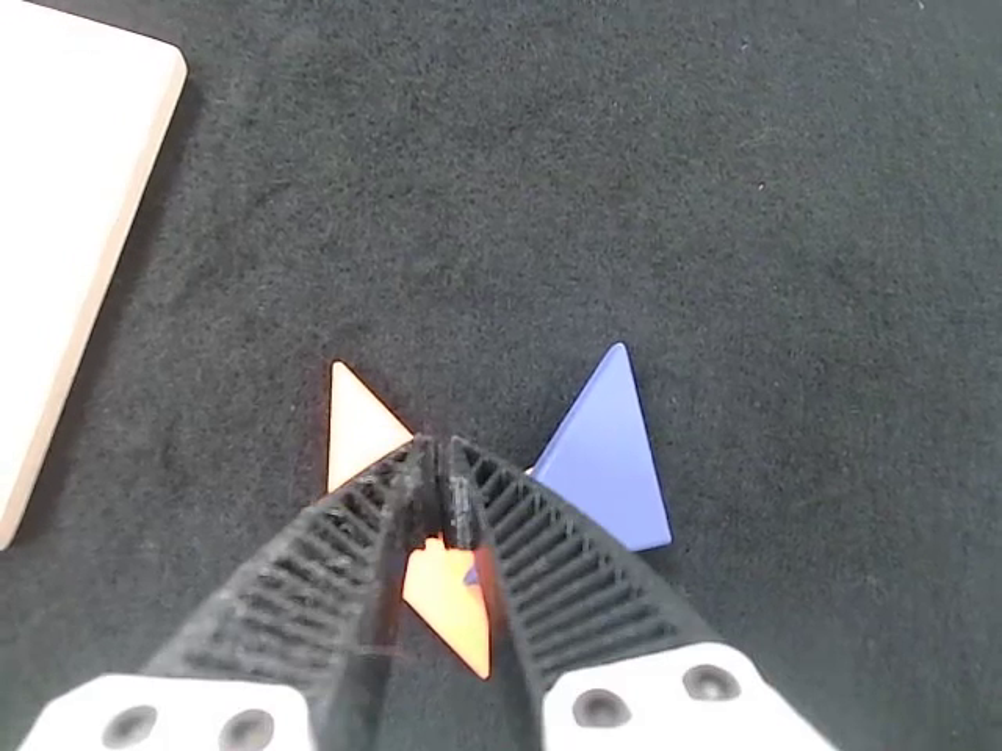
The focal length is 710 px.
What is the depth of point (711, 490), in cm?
18.1
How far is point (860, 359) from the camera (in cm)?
19.9
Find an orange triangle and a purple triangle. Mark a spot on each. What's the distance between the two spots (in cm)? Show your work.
Orange triangle: at (367, 431), depth ≈ 16.3 cm
Purple triangle: at (597, 460), depth ≈ 16.0 cm
Difference across the image ≈ 5.3 cm
Depth difference = 16.3 − 16.0 = 0.3 cm
Distance = √(difference across the image² + depth difference²) = √(5.3² + 0.3²) = 5.3 cm
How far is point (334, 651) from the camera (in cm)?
8.5
